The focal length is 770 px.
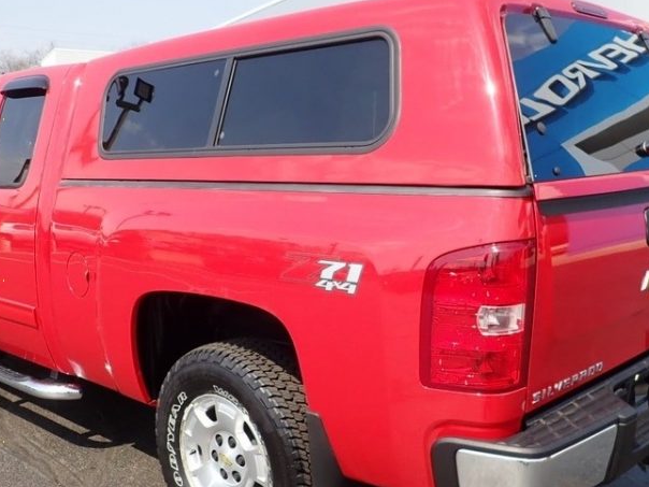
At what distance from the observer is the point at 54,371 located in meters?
4.02

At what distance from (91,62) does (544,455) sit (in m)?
2.85

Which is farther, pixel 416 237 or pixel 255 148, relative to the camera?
pixel 255 148

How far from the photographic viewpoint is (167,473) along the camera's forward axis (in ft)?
10.4

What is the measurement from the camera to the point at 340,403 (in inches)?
98.8

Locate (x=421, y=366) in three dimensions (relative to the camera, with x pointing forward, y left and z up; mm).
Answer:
(2294, -291, -367)

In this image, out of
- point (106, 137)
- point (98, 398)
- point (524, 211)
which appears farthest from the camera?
point (98, 398)

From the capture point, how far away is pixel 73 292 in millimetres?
3509

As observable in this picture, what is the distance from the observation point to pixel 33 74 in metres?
4.09

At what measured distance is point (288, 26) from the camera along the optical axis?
2953mm

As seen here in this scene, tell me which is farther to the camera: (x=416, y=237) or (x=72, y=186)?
(x=72, y=186)

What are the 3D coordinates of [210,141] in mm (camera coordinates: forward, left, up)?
(3126, 465, 412)

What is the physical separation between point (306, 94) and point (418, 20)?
507mm

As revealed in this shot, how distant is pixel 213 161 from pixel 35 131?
1.43 m

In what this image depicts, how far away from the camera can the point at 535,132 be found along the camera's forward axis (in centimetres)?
243

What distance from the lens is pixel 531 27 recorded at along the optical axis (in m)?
2.65

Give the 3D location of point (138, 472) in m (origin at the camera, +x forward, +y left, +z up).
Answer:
(3.88, 0.96, -1.18)

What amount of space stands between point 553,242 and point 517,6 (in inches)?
32.4

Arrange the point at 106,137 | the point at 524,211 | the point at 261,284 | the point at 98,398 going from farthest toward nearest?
the point at 98,398 → the point at 106,137 → the point at 261,284 → the point at 524,211

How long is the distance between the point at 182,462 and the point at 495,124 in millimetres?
1844

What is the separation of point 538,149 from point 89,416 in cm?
336

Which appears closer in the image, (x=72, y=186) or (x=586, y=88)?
(x=586, y=88)

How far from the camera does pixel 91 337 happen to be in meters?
3.48
